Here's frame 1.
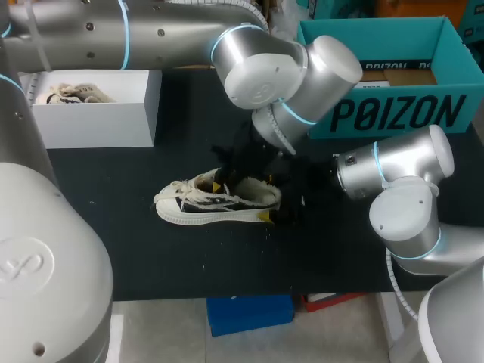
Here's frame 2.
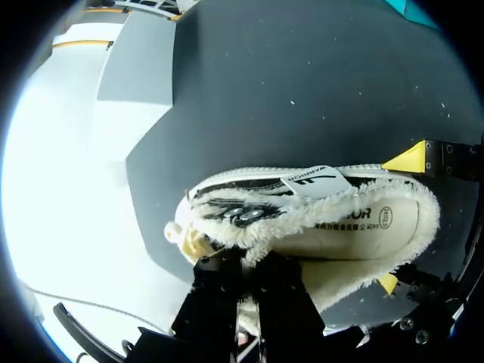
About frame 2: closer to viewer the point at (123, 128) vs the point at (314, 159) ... point at (314, 159)
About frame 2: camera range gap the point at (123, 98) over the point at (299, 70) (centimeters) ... 4
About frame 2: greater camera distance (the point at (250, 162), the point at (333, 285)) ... point at (250, 162)
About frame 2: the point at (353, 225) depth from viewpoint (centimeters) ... 10
